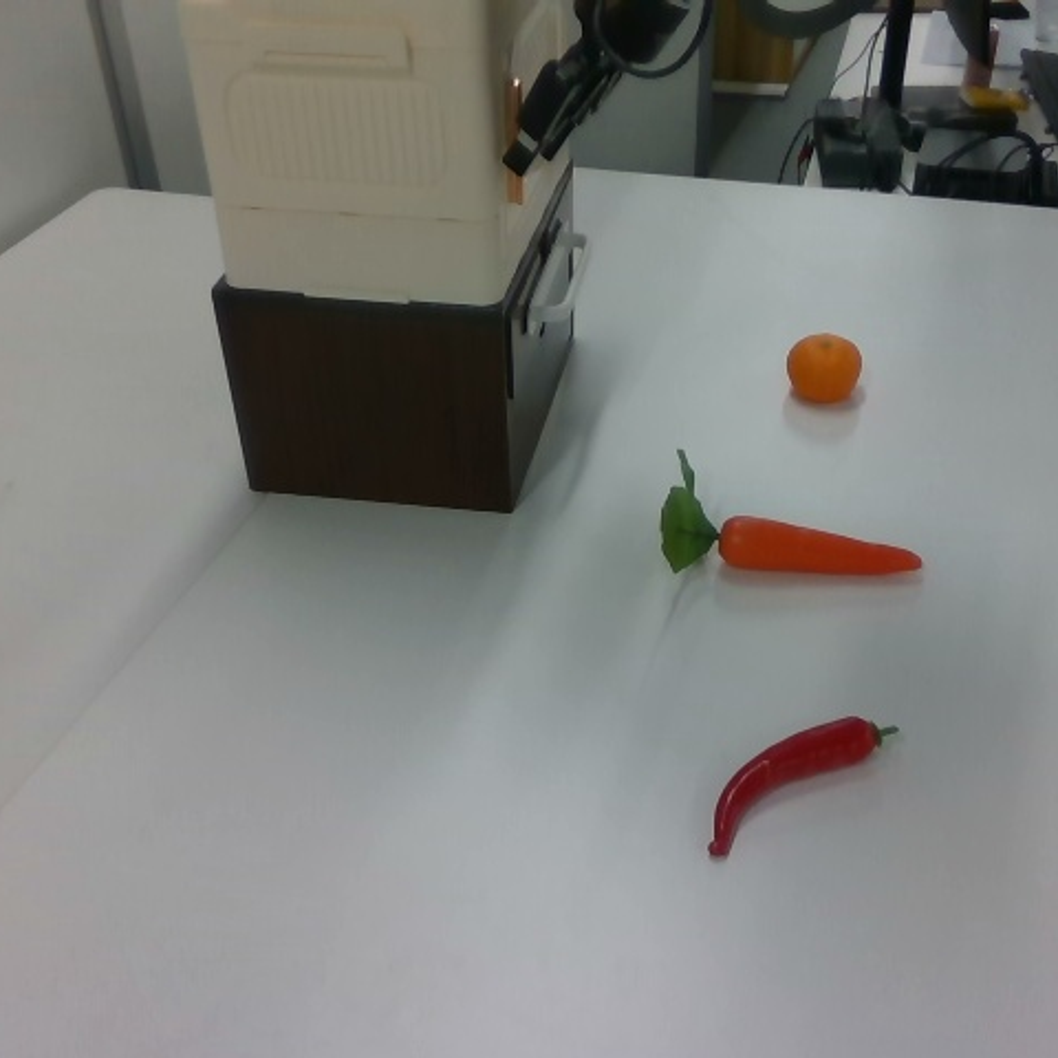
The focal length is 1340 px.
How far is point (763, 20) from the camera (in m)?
0.867
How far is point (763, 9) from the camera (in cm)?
85.4
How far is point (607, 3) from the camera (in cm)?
97.5
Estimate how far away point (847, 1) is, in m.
0.837
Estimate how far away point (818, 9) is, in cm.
84.1
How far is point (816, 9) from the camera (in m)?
0.841
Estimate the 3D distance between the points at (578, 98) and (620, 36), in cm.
6.5
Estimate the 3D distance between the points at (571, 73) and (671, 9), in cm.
8.7
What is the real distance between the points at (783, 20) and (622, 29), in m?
0.162
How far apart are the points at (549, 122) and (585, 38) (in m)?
0.065
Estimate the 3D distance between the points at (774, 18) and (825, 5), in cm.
3.4
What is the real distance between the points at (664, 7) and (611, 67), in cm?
6.6
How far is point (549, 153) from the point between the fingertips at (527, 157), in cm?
2.9
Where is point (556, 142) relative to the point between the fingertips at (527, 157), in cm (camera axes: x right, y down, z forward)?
2.4, -1.6, 1.3
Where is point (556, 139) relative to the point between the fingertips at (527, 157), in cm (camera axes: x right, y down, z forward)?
2.4, -1.8, 1.3
